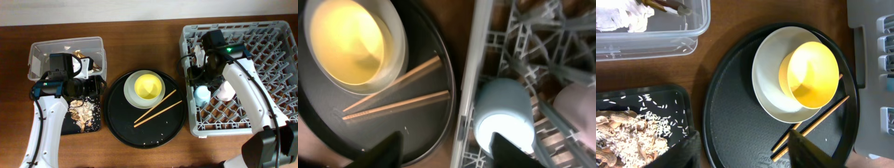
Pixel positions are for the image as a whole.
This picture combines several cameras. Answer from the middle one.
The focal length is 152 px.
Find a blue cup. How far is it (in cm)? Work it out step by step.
Position in the image: (502, 116)
Opposite edges: (473, 120), (532, 113)
Span in pixels = √((532 - 473)² + (120 - 113)²) = 59 px
Real span ≈ 5.7 cm
Distance from the camera = focal length × real span / span in pixels = 152 × 5.7 / 59 = 14.7 cm
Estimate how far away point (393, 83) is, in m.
0.274
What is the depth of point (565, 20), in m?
0.185
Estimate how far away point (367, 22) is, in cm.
25.0
